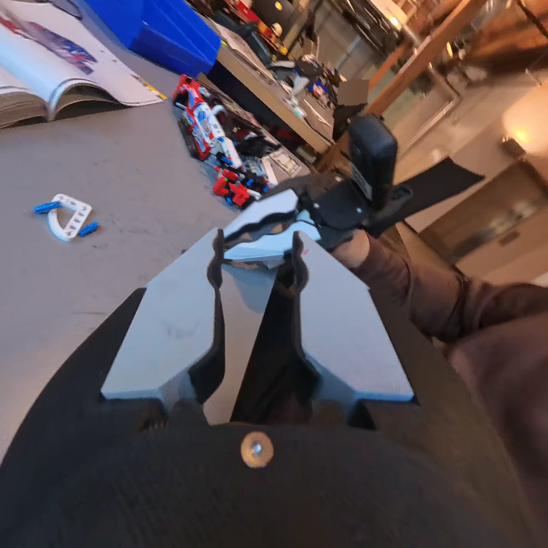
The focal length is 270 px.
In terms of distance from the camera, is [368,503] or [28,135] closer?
[368,503]

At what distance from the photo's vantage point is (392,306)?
0.089 metres

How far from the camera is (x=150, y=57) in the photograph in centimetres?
50.4

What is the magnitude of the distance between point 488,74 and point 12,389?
24.031ft

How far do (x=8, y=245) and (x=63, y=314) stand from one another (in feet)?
0.178

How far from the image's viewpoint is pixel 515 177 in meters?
4.954

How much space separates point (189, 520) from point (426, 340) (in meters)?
0.068

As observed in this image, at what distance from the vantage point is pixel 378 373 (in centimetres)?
7.0

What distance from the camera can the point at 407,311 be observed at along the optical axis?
397 mm

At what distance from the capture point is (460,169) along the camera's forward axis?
1.188 meters

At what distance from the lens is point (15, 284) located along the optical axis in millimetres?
145

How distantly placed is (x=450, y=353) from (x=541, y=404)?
0.277 ft

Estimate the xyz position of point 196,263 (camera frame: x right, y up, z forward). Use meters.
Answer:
(-0.030, 0.004, 0.103)

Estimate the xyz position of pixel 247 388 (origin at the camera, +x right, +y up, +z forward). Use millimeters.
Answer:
(-23, -92, 229)

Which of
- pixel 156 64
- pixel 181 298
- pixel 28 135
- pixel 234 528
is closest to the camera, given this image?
pixel 234 528

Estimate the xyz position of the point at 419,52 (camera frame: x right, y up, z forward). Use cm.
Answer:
(165.6, 256.4, 311.1)

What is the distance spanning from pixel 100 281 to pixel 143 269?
0.034m

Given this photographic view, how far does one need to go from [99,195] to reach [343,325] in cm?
23.5

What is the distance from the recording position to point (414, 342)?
78 mm

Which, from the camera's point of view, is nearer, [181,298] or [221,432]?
[221,432]

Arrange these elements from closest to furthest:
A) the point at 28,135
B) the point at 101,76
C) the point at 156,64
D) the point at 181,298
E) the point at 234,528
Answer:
the point at 234,528, the point at 181,298, the point at 28,135, the point at 101,76, the point at 156,64

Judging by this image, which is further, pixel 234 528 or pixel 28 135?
pixel 28 135

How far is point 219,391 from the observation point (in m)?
0.190
